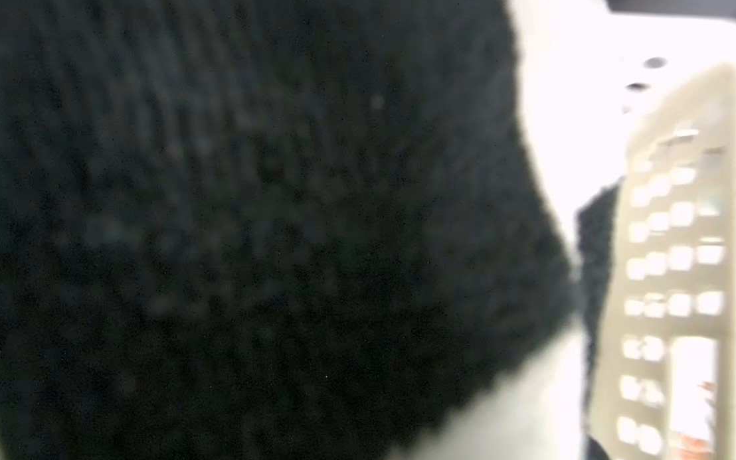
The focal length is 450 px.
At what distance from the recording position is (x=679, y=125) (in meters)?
0.170

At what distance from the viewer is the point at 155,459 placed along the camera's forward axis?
0.168 ft

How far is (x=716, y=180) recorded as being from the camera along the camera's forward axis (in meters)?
0.151

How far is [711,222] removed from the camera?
0.498ft

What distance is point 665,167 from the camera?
177 mm

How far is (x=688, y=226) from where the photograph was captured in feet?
0.534

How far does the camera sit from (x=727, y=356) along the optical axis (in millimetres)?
135

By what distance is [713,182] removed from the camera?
15.2cm

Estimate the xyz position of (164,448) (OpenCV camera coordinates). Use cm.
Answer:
(-2.4, 2.4, 5.2)

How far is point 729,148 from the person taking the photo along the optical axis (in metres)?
0.146
